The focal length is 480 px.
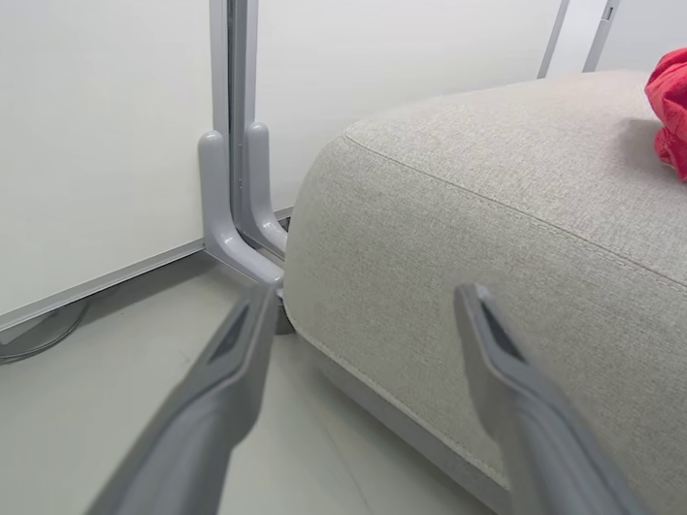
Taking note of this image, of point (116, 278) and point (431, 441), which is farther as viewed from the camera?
point (116, 278)

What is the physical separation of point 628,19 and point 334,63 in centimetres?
92.3

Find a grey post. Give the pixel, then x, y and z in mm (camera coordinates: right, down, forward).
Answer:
(235,124), at (-154, -192, 699)

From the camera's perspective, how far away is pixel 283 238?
2.534 feet

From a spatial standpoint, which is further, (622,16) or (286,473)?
(622,16)

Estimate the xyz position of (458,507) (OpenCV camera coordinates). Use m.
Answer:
(0.123, 0.267, 0.487)

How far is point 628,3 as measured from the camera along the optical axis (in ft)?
3.843

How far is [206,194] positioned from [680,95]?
585mm

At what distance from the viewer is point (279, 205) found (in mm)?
839

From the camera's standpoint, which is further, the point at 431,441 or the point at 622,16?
the point at 622,16

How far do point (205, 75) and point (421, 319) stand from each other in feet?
1.439

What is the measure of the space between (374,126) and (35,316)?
1.533 feet

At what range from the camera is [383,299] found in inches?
16.17

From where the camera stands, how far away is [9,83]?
18.43 inches

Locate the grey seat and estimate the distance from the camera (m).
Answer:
(633, 317), 0.278 m

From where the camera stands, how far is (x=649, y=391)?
27.4cm

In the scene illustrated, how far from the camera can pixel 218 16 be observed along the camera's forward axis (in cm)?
59.6

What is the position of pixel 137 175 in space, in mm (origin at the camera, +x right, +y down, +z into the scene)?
(-256, -103, 612)

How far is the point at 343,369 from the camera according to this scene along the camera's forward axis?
0.503 meters
